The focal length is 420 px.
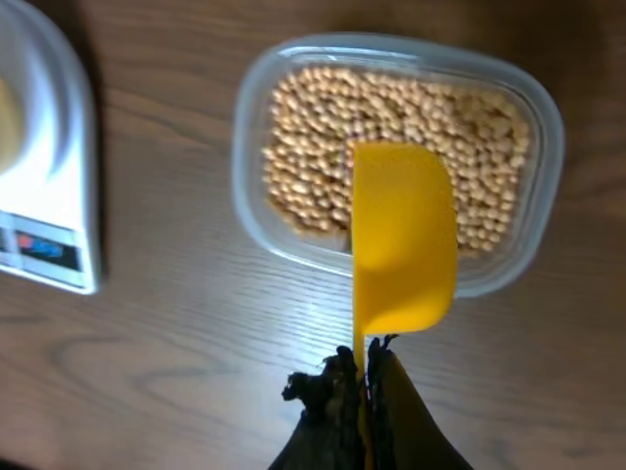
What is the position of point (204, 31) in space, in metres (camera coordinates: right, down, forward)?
(-0.073, -0.137, 0.290)

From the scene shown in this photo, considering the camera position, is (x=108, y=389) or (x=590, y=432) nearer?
(x=590, y=432)

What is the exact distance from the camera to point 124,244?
363mm

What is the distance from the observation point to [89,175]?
1.095 feet

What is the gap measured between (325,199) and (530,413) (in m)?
0.219

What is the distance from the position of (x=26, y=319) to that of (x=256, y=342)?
23.7cm

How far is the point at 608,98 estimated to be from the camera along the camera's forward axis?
0.227m

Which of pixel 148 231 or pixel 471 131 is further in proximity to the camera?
pixel 148 231

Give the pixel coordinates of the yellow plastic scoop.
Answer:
(402, 235)

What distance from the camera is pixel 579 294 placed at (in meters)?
0.262

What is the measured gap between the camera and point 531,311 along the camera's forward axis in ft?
0.900

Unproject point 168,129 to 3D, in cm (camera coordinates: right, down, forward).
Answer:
(-10.5, -7.7, 31.9)

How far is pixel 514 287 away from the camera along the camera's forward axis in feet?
0.898

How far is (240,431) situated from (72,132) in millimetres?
280

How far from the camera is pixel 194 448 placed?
408 millimetres

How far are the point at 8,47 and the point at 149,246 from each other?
0.160m

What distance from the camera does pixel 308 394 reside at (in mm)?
78

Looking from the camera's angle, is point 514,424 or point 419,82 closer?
point 419,82
